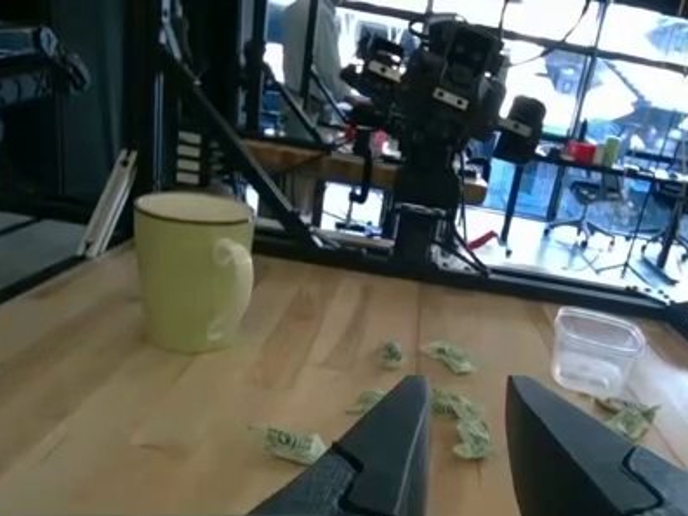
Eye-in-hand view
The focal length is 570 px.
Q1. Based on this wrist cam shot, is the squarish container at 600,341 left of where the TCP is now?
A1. no

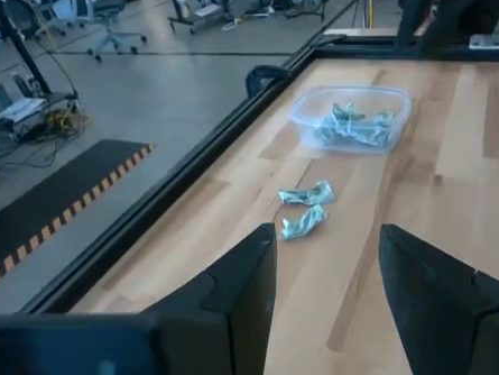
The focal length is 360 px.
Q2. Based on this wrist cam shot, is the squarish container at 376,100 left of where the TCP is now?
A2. no

